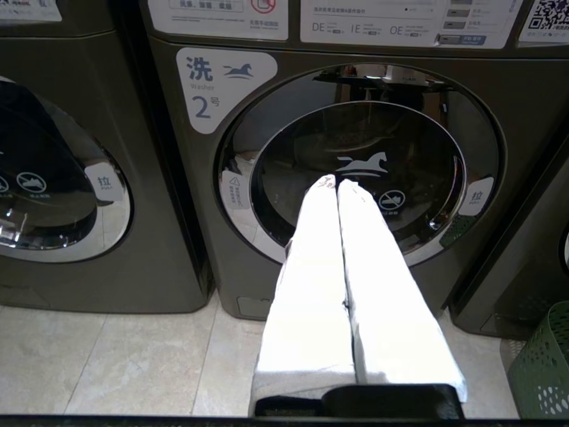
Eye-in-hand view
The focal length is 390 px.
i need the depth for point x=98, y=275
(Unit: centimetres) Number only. 103.6
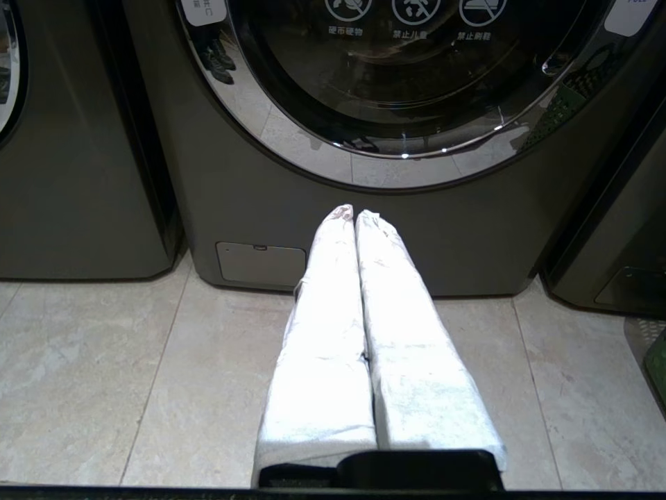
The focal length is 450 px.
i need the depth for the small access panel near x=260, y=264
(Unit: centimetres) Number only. 82.6
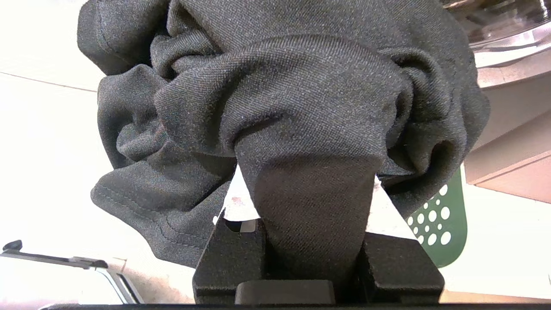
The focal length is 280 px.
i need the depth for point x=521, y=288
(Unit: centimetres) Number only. 64.1
